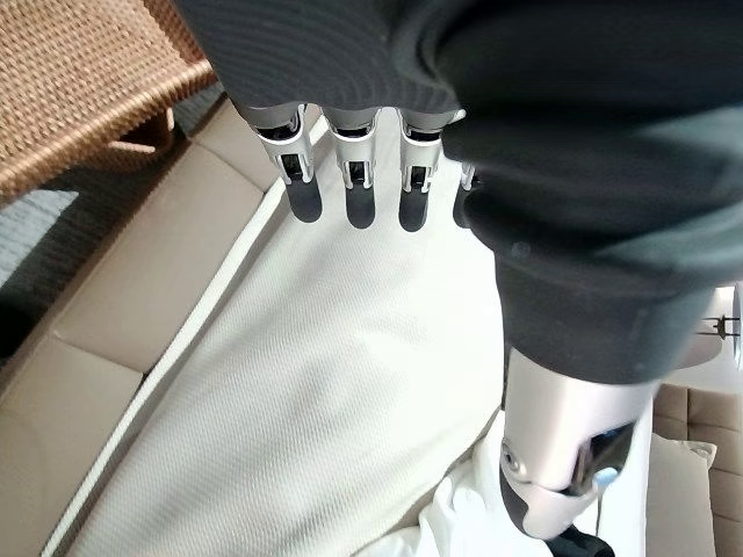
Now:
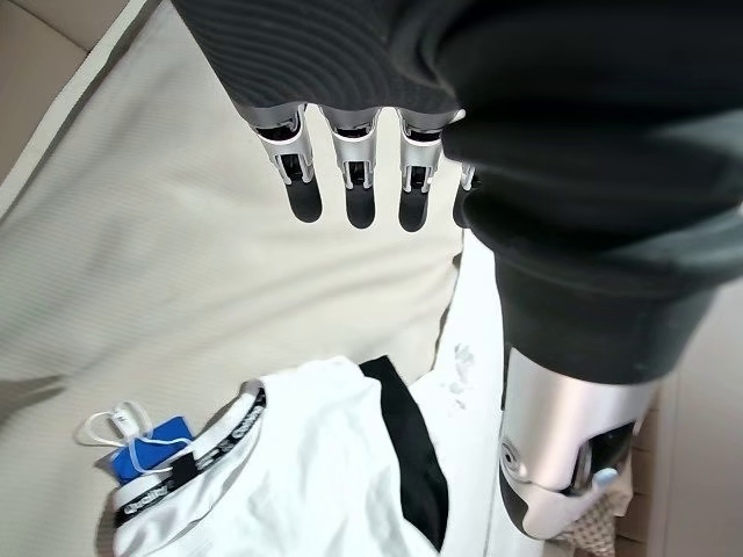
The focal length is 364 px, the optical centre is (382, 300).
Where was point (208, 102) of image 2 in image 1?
[364, 237]
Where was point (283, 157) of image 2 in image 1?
on the gripper
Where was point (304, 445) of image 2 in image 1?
out of view
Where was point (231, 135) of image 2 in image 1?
[388, 268]
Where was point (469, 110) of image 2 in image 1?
on the gripper
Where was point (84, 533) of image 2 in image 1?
out of view
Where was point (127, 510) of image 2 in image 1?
out of view
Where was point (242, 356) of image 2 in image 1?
[400, 495]
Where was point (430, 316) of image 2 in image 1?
hidden
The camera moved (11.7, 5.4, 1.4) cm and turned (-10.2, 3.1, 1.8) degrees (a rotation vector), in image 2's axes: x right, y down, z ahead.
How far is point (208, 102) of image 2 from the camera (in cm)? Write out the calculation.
Same point in image 1: (364, 237)
Lens distortion: small
Corrected for the turn = (364, 237) rotated by (10.2, -3.1, -1.8) degrees = (340, 168)
Shift in x = 340 - 208 = 132 px
Pixels from centre = 340 - 382 = -42 px
Depth = (focal length · move right - pixels from centre · move ahead) / shift = (364 · 11.7 - (-42) · 1.4) / 132 = (4258.8 - (-58.8)) / 132 = 4317.6 / 132 = 32.7 cm
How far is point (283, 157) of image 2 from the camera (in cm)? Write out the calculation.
Same point in image 1: it moves with the camera, so can't triangulate
Estimated depth ≈ 13.0 cm
